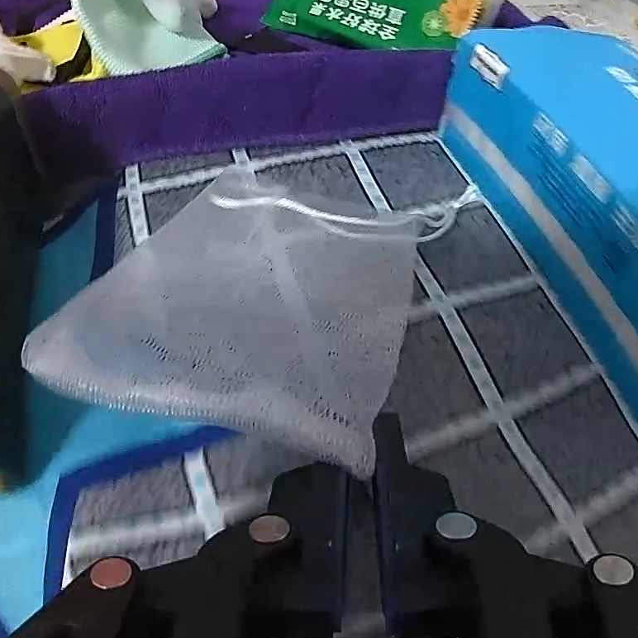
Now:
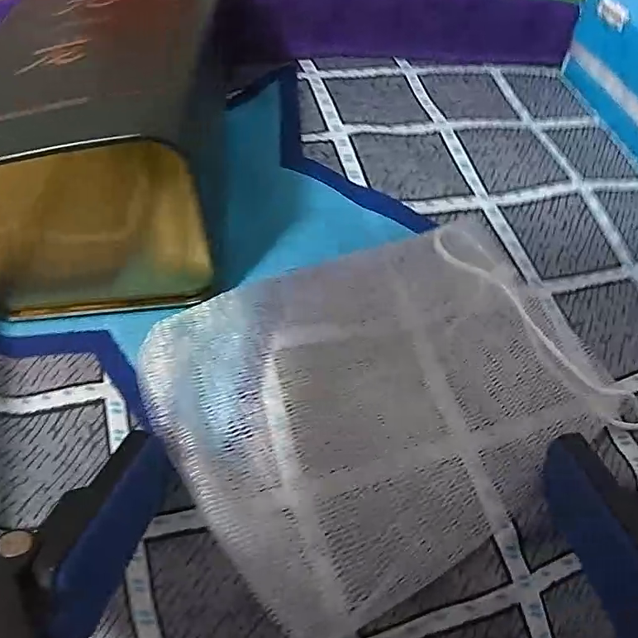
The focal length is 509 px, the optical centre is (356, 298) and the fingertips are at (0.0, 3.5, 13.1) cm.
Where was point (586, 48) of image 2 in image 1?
[462, 108]
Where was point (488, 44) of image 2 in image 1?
[343, 117]
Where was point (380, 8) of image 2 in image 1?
[207, 98]
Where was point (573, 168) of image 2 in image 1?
[434, 278]
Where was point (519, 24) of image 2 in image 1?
[378, 89]
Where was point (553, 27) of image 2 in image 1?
[418, 89]
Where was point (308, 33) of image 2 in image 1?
[130, 137]
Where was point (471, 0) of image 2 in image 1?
[316, 71]
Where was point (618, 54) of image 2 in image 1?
[497, 119]
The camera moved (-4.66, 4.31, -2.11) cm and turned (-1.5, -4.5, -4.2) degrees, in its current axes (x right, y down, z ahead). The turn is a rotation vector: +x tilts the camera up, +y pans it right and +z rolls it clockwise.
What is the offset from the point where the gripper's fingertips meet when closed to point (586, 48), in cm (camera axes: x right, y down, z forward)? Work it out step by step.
In image 1: (462, 108)
Lens distortion: too large to triangulate
Depth by eye: about 20.0 cm
Right of the camera: about 10.8 cm
Down from the camera: about -11.8 cm
Offset = (right, down, depth) - fingertips = (10.8, -11.8, 20.0) - (0.0, 3.5, 13.1) = (10.8, -15.3, 6.9) cm
Is that point where the fingertips would close? no
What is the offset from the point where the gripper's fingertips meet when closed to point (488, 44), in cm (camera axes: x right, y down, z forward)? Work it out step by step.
In image 1: (343, 117)
Lens distortion: too large to triangulate
Depth by eye: about 21.0 cm
Right of the camera: about 6.2 cm
Down from the camera: about -11.9 cm
Offset = (right, down, depth) - fingertips = (6.2, -11.9, 21.0) - (0.0, 3.5, 13.1) = (6.2, -15.4, 7.9) cm
Is that point where the fingertips would close? no
